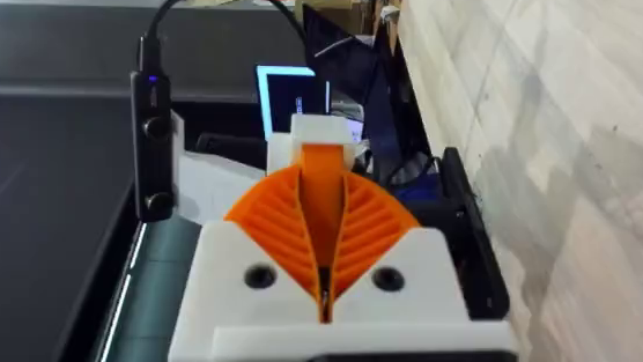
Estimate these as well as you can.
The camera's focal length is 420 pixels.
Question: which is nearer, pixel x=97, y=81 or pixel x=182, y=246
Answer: Pixel x=97, y=81

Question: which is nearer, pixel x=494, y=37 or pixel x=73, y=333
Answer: Pixel x=494, y=37

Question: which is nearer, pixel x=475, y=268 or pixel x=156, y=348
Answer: Pixel x=475, y=268

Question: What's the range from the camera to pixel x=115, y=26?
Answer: 3.4 meters

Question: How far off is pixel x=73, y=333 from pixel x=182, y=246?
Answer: 1.7 meters

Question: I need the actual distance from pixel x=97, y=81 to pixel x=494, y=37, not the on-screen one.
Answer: 3.9 meters

